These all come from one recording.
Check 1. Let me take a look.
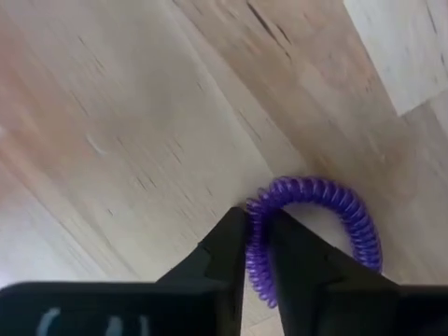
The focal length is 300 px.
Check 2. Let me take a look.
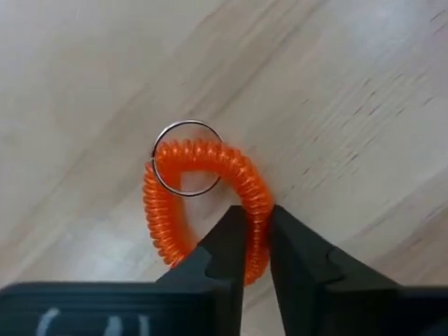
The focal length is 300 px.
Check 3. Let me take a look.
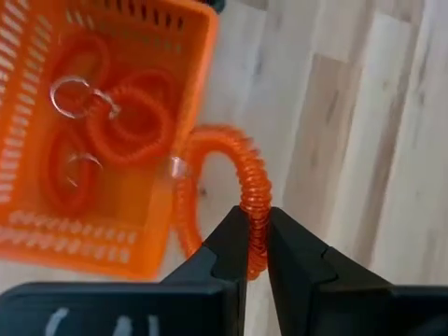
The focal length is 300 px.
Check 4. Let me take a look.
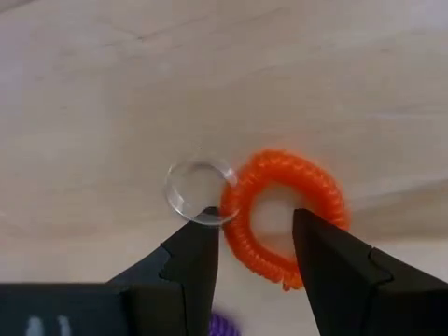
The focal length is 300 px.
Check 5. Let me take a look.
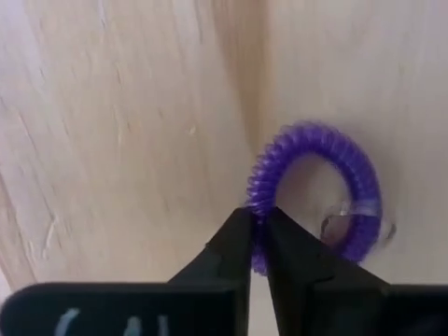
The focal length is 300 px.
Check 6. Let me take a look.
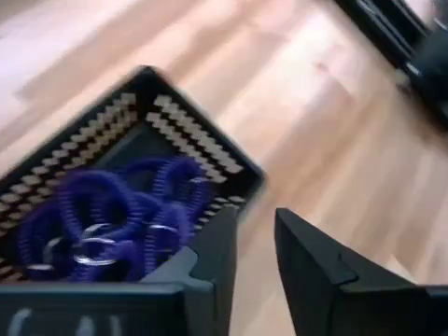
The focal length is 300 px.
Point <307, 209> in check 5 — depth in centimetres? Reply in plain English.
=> Around 9.4 cm.
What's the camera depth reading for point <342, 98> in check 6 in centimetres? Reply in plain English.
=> Approximately 34.5 cm.
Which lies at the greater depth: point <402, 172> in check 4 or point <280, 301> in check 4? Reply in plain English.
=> Point <280, 301> in check 4 is the more distant one.
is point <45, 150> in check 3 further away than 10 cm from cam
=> yes
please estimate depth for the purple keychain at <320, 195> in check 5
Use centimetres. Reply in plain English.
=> I'd estimate 9.2 cm.
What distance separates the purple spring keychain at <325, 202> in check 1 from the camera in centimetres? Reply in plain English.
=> The depth is 9.4 cm.
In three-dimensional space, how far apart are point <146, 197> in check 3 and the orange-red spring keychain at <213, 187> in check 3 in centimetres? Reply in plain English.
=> Estimated: 4.9 cm.
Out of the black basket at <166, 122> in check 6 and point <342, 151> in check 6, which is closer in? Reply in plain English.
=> It looks like the black basket at <166, 122> in check 6 is nearer.
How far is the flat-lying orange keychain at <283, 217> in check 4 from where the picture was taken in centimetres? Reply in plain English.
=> Depth: 11.0 cm.
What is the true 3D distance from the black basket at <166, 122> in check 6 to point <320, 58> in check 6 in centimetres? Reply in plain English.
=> Around 21.8 cm, point to point.
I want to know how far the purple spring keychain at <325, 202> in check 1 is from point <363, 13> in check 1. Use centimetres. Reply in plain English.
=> About 5.5 cm.
